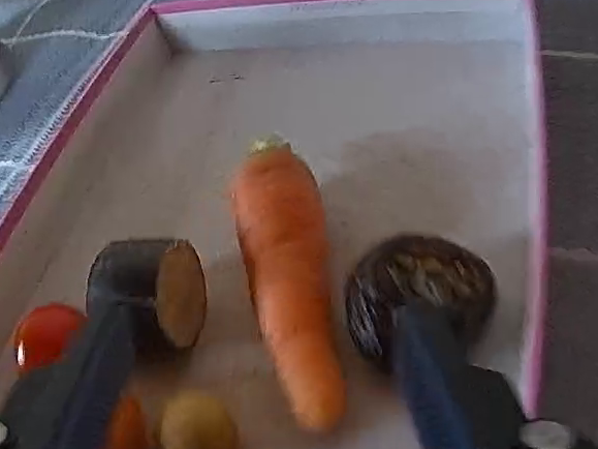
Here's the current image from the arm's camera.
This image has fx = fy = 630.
**Which horizontal direction does the carrot take toward the tray at 409,98 in this image, right or left?**
Right

**To bring the tray at 409,98 over to the carrot, does the robot need to move it down or up in the image?**
Down

**I'm curious, is the carrot wider than 4 cm? Write 1 for yes and 0 for no.**
0

